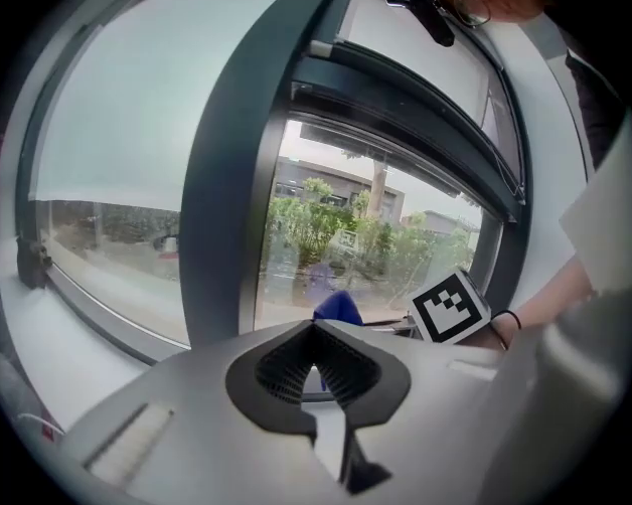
Is pixel (380,135) at less than 47 cm from the camera?
Options: No | Yes
Answer: Yes
Is pixel (224,307) at less than 42 cm from the camera?
Options: No | Yes
Answer: Yes
Is pixel (247,236) at less than 13 cm from the camera?
Options: Yes | No
Answer: No
Is pixel (266,190) at less than 12 cm from the camera?
Options: Yes | No
Answer: No
